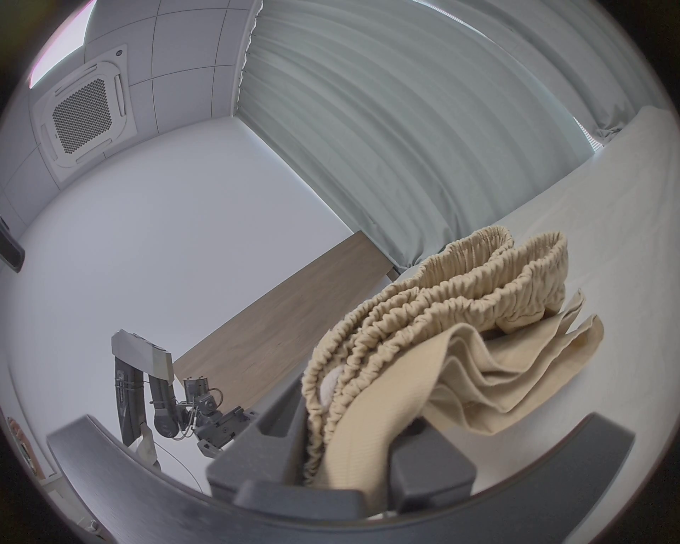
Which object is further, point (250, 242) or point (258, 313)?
point (250, 242)

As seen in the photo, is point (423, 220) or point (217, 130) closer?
point (423, 220)

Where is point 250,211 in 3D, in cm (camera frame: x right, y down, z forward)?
(-63.6, -43.7, 120.2)

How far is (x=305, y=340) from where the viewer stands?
0.930m

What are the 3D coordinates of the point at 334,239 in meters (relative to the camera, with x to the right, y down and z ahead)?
(-0.036, -0.254, 1.398)

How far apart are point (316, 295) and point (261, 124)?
5.611 feet

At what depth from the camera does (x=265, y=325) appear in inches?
34.91

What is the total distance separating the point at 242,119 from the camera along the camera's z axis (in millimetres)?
1502

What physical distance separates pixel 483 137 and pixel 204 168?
1.903 meters

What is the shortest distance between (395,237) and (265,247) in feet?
2.942

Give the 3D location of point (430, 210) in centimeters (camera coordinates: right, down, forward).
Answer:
(53.9, -36.7, 98.5)

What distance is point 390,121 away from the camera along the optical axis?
2.769 feet

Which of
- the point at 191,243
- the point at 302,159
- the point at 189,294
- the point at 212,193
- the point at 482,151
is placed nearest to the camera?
the point at 482,151

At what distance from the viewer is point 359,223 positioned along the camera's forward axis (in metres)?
1.391

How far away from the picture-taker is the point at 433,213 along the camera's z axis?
3.220 feet

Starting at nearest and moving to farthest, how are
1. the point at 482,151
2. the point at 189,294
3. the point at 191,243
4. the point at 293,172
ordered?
the point at 482,151, the point at 189,294, the point at 191,243, the point at 293,172

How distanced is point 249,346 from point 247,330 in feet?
0.259

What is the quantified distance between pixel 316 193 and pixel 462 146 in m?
1.145

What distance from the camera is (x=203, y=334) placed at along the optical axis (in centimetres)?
79.3

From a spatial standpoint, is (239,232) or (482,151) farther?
(239,232)

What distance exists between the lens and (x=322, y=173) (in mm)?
1352

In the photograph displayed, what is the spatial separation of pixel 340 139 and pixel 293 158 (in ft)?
1.685

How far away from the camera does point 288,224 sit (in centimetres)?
128.6
